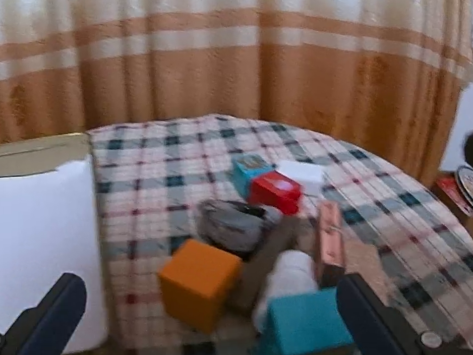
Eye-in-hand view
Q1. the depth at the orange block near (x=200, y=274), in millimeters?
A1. 175 millimeters

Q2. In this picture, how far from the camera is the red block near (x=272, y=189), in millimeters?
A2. 269 millimeters

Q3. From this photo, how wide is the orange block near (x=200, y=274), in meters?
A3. 0.042 meters

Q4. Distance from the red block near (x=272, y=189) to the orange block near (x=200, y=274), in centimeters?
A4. 12.4 centimeters

